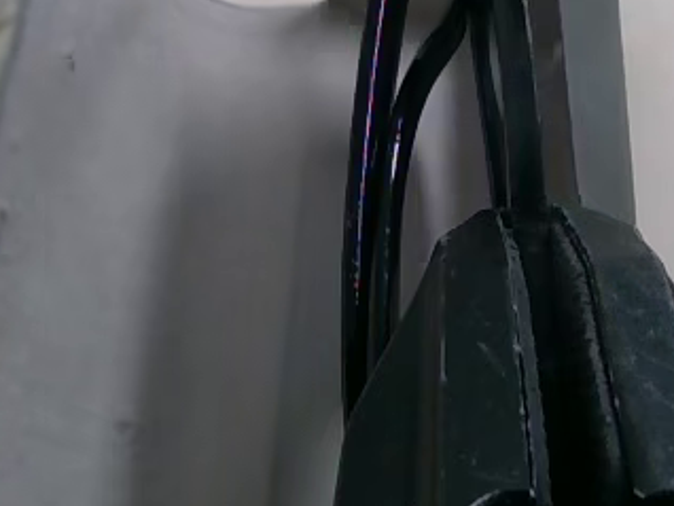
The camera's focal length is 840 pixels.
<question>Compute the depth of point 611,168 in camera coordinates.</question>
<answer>128 millimeters.</answer>
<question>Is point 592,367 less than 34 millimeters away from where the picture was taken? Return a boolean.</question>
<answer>False</answer>
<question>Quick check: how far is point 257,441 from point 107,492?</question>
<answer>Estimated: 24 millimeters.</answer>
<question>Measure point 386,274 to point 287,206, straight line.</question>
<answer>46 millimeters</answer>
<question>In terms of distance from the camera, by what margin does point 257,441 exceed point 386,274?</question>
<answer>Roughly 23 millimeters.</answer>
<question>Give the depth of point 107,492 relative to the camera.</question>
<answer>Estimated at 138 millimeters.</answer>
